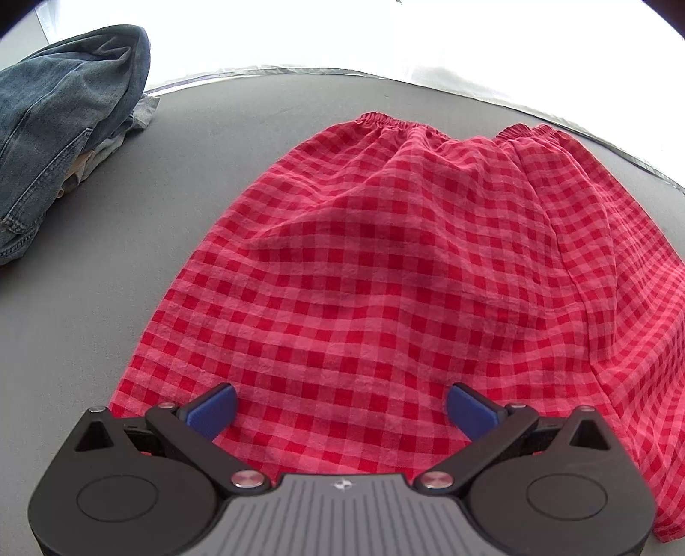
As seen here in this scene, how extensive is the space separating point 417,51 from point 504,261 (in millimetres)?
387

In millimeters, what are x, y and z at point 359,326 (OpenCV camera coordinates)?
(8, 8, 155)

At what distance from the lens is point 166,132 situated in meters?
0.280

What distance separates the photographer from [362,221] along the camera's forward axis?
6.83 inches

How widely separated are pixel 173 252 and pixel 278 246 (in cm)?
7.1

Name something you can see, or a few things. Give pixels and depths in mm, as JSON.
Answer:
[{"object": "red gingham garment", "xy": [385, 265], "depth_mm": 168}]

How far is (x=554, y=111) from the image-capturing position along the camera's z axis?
33.6cm

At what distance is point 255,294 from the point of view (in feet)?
0.554

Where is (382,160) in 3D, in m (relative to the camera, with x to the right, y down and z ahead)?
(0.030, -0.112, 0.220)

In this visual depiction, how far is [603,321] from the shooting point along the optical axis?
14.5cm

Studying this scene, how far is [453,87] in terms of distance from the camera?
1.141 feet

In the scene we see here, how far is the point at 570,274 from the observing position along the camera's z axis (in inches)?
6.62

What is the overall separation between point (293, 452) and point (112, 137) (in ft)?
1.288

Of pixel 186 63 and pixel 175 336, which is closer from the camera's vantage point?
pixel 175 336

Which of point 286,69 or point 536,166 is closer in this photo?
point 536,166

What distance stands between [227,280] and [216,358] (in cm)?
4.6

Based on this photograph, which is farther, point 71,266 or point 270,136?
point 270,136

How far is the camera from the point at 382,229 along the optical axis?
170 mm
